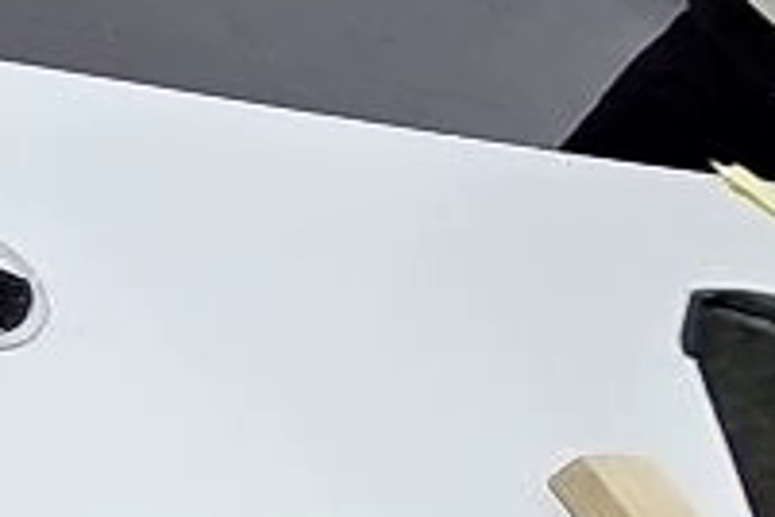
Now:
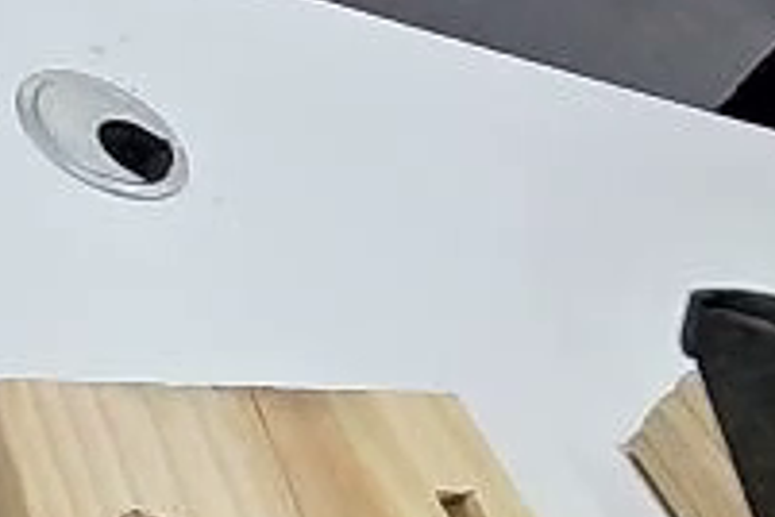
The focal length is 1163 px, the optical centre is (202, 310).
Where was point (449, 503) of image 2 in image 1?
out of view
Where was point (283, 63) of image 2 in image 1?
[143, 171]
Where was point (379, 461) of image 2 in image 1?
out of view
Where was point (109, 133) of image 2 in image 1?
out of view
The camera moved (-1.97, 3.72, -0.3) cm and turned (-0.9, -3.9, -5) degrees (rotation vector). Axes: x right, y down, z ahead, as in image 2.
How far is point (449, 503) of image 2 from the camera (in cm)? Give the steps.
Match in image 1: out of view, so can't triangulate
Estimated depth ≈ 28.5 cm
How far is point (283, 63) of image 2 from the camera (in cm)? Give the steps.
Match in image 1: (143, 171)
Lens distortion: small
With the camera's turn undone = (143, 171) rotated by (0.9, 3.9, 5) degrees = (235, 151)
Shift in y = 151 − 63 = 88 px
Pixels from centre = 151 − 310 = -159 px
Depth = (focal length × move down − pixels from centre × move ahead) ÷ shift = (1163 × 3.72 − (-159) × (-0.3)) ÷ 88 = (4326.36 − 47.7) ÷ 88 = 4278.66 ÷ 88 = 48.6 cm
